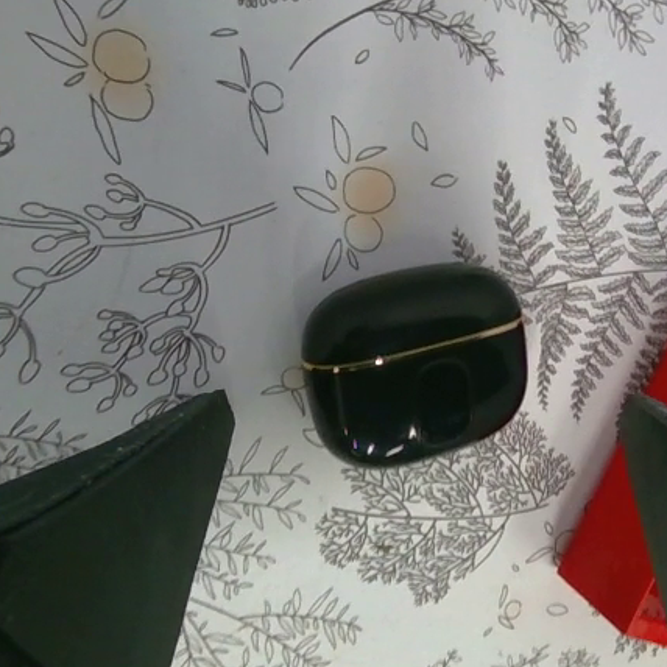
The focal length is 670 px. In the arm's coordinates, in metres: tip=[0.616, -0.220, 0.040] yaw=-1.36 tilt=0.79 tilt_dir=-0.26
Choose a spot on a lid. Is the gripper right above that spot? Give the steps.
Lid: at (430, 306)
Where the gripper would land: (422, 406)
Offset right in the picture ≈ 0.003 m
Offset up in the picture ≈ 0.022 m
Picture right, in the arm's axes = (cos(yaw), sin(yaw)) = (cos(-1.36), sin(-1.36)) = (0.209, -0.978)
Picture up, in the arm's axes = (-sin(yaw), cos(yaw)) = (0.978, 0.209)
Move = offset right * picture right + offset up * picture up = 0.003 * (0.209, -0.978) + 0.022 * (0.978, 0.209) = (0.022, 0.002) m
Target = tip + move = (0.616, -0.220) + (0.022, 0.002) = (0.638, -0.218) m
Length of the move = sqrt(0.022^2 + 0.002^2) = 0.022 m
Lined up (within 0.02 m)? 0.022 >= 0.02, so no
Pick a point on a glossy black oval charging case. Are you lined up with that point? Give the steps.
Glossy black oval charging case: at (412, 346)
Where the gripper would land: (422, 406)
Offset right in the picture ≈ -0.002 m
Offset up in the picture ≈ 0.014 m
Picture right, in the arm's axes = (cos(yaw), sin(yaw)) = (cos(-1.36), sin(-1.36)) = (0.209, -0.978)
Picture up, in the arm's axes = (-sin(yaw), cos(yaw)) = (0.978, 0.209)
Move = offset right * picture right + offset up * picture up = -0.002 * (0.209, -0.978) + 0.014 * (0.978, 0.209) = (0.013, 0.005) m
Target = tip + move = (0.616, -0.220) + (0.013, 0.005) = (0.629, -0.215) m
Length of the move = sqrt(0.013^2 + 0.005^2) = 0.014 m
Lined up (within 0.02 m)? 0.014 < 0.02, so yes
